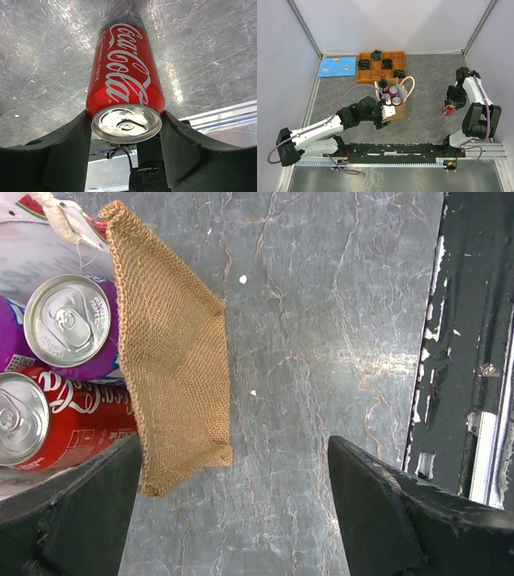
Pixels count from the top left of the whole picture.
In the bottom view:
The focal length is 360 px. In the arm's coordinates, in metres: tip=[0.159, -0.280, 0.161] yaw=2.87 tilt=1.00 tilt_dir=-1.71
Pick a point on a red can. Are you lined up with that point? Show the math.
Red can: pixel (31, 421)
Going straight down, the gripper lands at: (269, 438)
Offset right in the image ≈ -0.121 m
Offset up in the image ≈ 0.011 m
Image right, in the arm's axes = (cos(yaw), sin(yaw)) = (cos(2.87), sin(2.87)) = (-0.963, 0.268)
Image up, in the arm's axes = (-sin(yaw), cos(yaw)) = (-0.268, -0.963)
Move = offset right × image right + offset up × image up = -0.121 × (-0.963, 0.268) + 0.011 × (-0.268, -0.963) = (0.114, -0.043) m
Target = tip + move = (0.159, -0.280) + (0.114, -0.043) = (0.273, -0.323) m
Distance to move = √(0.114² + (-0.043)²) = 0.122 m
Lined up (within 0.02 m)? 0.122 ≥ 0.02, so no
